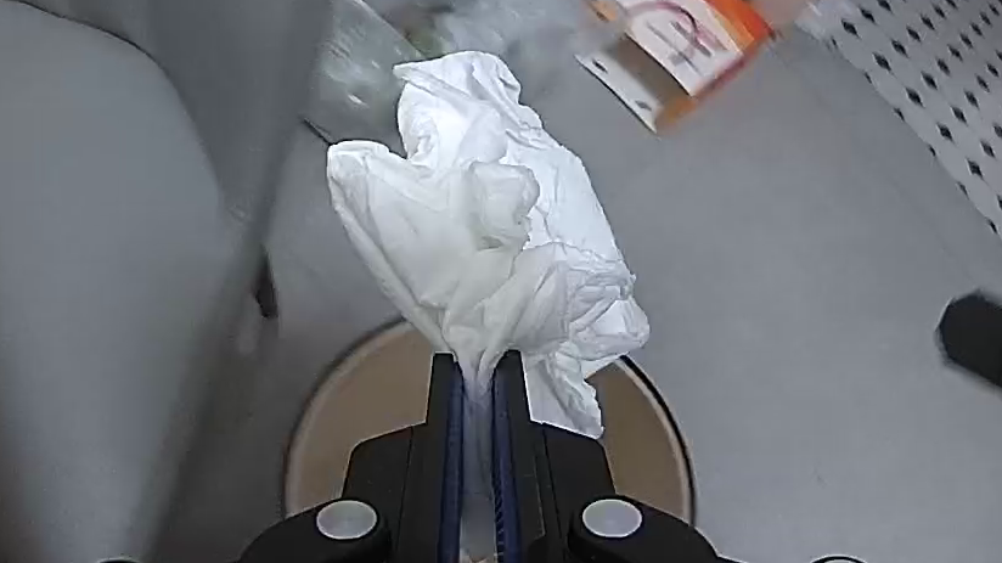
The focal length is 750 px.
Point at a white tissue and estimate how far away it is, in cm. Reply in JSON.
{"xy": [485, 234], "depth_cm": 12.5}
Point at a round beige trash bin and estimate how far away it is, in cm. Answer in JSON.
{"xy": [371, 393], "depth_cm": 45.6}
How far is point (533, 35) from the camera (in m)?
0.846
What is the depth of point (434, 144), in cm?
14.9
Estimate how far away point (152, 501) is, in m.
0.346
